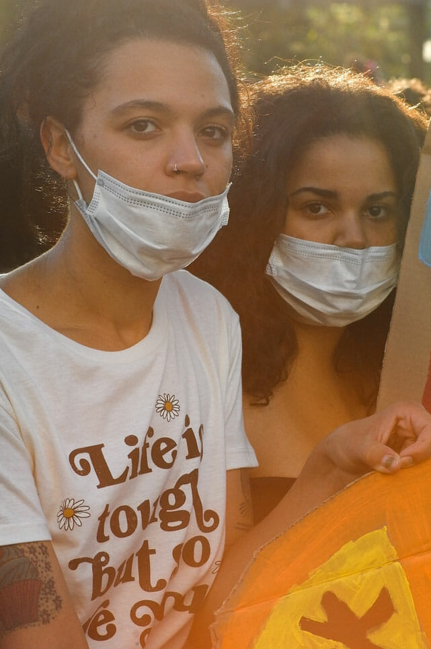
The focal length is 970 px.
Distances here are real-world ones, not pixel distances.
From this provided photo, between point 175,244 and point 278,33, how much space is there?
9995 millimetres

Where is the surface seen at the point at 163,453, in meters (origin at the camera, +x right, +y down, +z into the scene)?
(-0.10, 0.25, 1.89)

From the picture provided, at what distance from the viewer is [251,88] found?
8.54 ft

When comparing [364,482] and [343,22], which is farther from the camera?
[343,22]

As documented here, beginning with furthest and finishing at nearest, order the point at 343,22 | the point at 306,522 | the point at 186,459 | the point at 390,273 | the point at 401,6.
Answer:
the point at 343,22, the point at 401,6, the point at 390,273, the point at 186,459, the point at 306,522

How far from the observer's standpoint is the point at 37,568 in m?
1.63

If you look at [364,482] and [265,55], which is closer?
[364,482]

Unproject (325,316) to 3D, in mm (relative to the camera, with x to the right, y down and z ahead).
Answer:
(281, -22, 2494)

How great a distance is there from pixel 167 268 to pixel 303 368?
814mm

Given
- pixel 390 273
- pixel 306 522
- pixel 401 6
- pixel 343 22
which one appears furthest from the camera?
pixel 343 22

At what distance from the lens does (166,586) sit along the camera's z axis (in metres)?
1.91

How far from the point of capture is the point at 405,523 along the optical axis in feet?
5.31

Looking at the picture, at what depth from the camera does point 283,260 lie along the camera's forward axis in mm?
2469

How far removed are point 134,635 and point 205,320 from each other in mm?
686

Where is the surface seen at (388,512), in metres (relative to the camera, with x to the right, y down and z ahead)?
(0.29, 0.32, 1.63)

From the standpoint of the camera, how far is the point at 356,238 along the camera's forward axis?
2.39 m

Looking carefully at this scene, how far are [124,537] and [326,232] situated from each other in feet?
3.23

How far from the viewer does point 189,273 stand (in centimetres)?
238

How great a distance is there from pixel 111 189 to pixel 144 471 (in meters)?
0.54

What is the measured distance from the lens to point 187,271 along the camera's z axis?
2371 mm

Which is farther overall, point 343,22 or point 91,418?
point 343,22

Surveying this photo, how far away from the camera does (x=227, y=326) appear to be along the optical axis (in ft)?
7.17

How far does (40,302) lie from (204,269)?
823 millimetres
